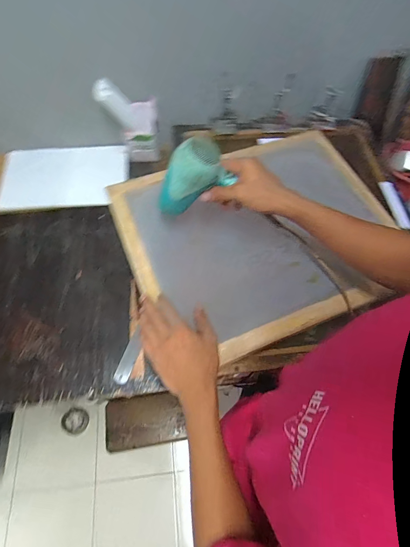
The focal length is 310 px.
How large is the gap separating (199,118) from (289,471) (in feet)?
2.655

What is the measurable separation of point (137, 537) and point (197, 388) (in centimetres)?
108.6

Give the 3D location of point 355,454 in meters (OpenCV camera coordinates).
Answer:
(0.106, 0.127, 0.219)

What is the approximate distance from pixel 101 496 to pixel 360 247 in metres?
1.282

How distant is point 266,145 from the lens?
2.230 ft

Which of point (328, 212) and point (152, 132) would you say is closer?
point (328, 212)

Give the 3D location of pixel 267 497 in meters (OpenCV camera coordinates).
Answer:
(0.058, 0.208, 0.289)

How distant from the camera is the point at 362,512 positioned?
0.633ft

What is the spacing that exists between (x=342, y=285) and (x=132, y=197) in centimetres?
42.3

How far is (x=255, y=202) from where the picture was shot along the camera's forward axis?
464mm

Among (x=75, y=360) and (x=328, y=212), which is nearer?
(x=328, y=212)

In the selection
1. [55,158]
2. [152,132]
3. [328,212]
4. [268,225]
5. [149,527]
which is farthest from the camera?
[149,527]

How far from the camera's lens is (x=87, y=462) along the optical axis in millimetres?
1216

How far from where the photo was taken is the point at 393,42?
69.9 cm

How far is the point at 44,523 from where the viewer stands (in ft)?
3.704

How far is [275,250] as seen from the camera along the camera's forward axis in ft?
1.864

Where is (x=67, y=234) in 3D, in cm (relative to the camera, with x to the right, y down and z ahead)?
(-33.9, -9.6, 76.8)

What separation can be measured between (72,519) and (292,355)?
1176mm

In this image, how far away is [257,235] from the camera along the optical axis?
0.576m

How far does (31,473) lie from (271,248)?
1255mm

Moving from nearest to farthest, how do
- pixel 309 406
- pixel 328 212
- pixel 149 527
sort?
pixel 309 406 → pixel 328 212 → pixel 149 527

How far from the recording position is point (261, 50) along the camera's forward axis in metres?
0.634

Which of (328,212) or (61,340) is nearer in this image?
(328,212)
